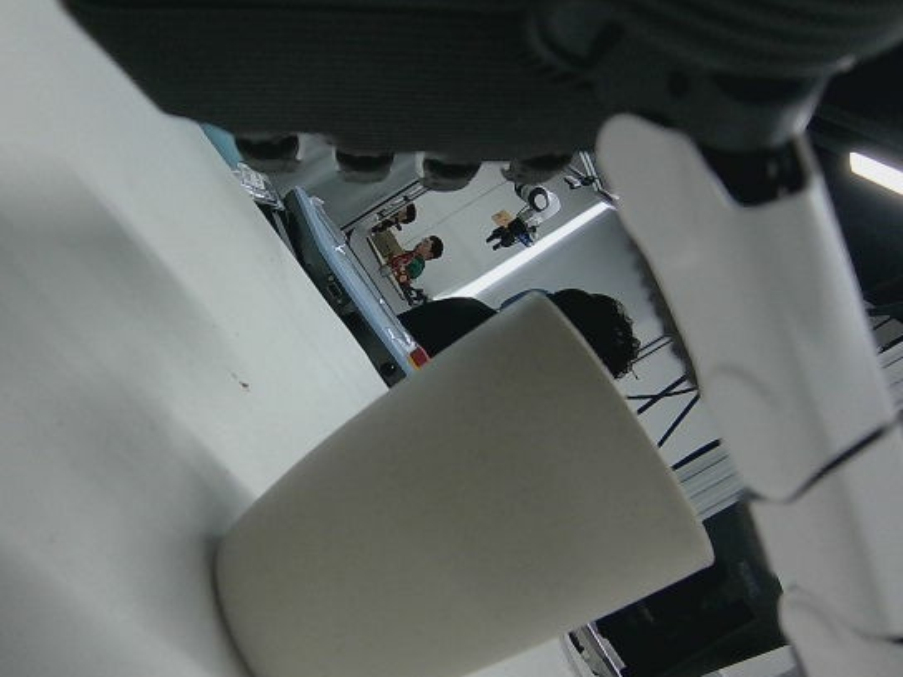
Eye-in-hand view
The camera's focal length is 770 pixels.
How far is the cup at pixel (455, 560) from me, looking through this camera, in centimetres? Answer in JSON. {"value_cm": 15.8}
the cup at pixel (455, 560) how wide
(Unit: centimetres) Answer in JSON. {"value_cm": 6.4}
